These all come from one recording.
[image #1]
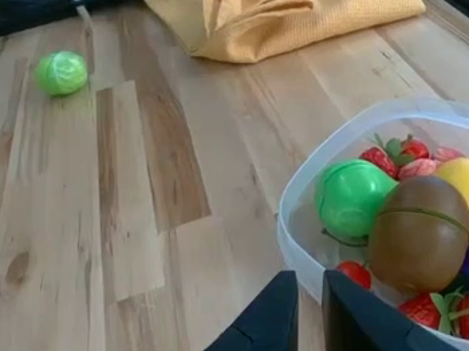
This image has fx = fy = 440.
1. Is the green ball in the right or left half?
left
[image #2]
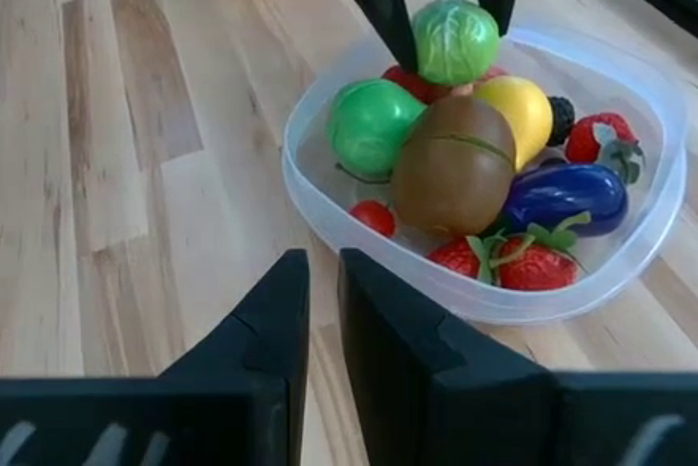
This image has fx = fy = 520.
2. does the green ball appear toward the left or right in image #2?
right
